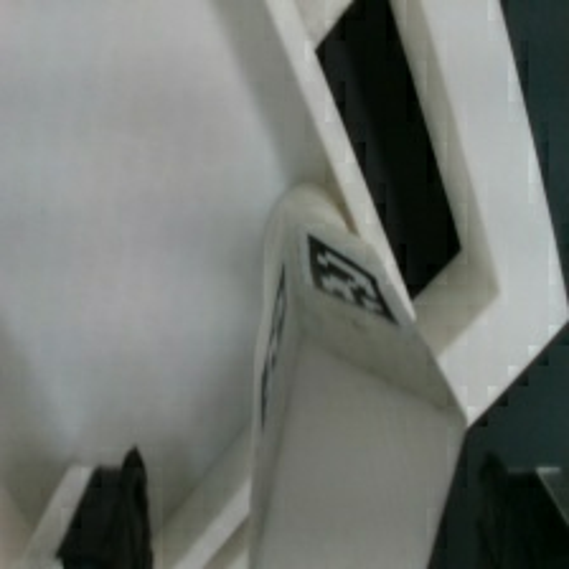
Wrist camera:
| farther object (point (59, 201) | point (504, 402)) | Point (504, 402) |
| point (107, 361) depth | 16.1cm |
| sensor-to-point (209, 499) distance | 16.0cm |
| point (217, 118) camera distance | 14.6cm |
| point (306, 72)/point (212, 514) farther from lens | Point (212, 514) |
